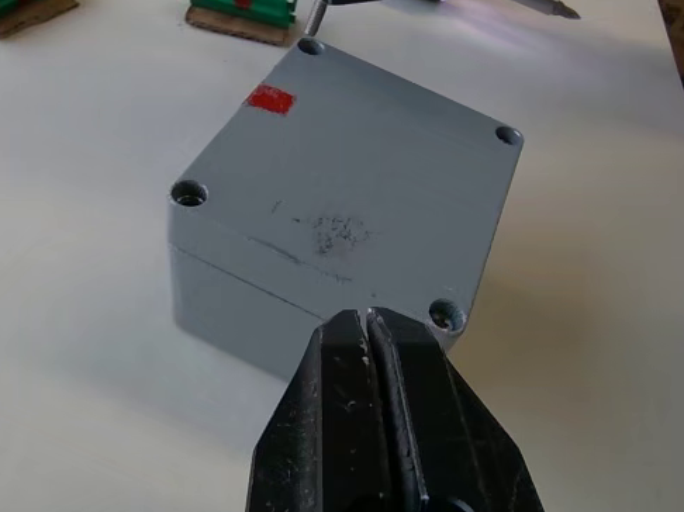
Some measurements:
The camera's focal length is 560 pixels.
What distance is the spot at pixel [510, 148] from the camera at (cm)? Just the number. 16
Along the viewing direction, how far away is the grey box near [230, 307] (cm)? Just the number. 14
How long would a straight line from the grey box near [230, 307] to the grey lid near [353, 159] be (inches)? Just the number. 2
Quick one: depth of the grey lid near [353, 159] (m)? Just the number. 0.14
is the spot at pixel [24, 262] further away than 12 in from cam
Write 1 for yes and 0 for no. 0
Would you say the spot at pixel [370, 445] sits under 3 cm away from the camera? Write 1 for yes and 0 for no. 0
